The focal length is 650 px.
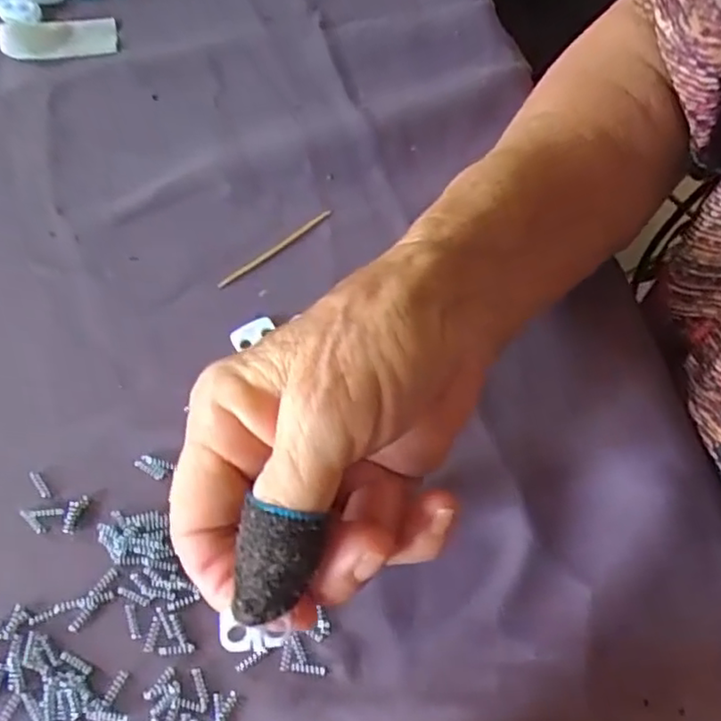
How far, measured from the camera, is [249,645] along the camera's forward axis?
16.4 cm

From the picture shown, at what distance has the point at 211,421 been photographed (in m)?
0.180

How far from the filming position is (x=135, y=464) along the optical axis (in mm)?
241

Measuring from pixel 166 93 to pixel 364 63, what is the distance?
0.099 m

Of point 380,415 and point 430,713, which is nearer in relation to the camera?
point 380,415

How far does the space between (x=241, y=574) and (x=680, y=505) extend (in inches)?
6.18

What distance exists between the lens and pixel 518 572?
22.7 centimetres

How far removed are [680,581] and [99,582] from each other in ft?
0.658

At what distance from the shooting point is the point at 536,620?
0.216 meters

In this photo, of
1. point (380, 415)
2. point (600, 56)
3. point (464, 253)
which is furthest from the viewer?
point (600, 56)

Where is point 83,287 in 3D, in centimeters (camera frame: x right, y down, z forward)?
(-11.9, -3.1, 27.7)

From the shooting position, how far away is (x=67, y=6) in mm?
350

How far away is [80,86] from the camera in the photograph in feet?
1.065

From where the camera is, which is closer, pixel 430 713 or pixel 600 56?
pixel 430 713

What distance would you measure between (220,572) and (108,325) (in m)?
0.136

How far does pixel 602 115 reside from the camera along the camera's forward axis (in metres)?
0.250

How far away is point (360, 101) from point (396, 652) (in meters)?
0.247

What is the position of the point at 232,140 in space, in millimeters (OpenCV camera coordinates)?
(-61, -103, 310)

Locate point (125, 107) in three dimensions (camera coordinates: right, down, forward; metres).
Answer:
(-0.114, -0.122, 0.318)

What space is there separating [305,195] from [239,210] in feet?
0.100

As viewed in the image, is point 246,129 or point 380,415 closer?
point 380,415

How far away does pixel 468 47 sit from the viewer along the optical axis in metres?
0.337

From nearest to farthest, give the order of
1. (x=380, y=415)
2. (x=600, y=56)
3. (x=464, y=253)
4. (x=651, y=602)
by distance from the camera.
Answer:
(x=380, y=415) < (x=464, y=253) < (x=651, y=602) < (x=600, y=56)
